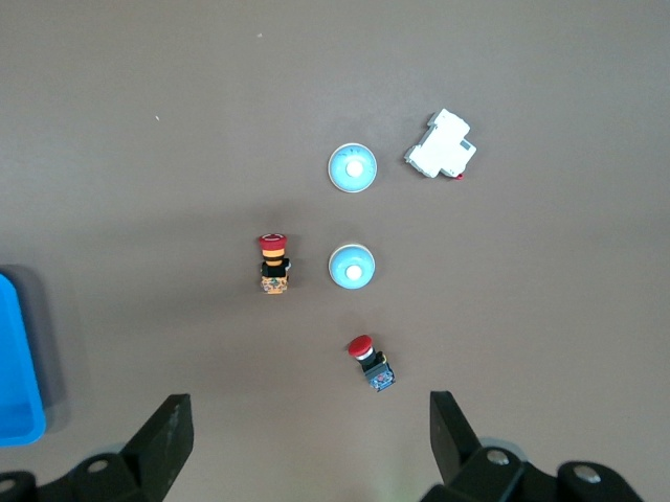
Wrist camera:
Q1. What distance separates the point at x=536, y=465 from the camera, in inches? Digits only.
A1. 26.2

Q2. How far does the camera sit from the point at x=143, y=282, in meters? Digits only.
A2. 0.567

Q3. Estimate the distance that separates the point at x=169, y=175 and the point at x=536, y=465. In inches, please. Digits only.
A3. 28.7

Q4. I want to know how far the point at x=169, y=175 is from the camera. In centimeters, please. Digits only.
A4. 53.5

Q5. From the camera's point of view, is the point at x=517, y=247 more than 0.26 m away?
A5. yes

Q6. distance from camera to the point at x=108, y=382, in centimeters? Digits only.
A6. 59.8

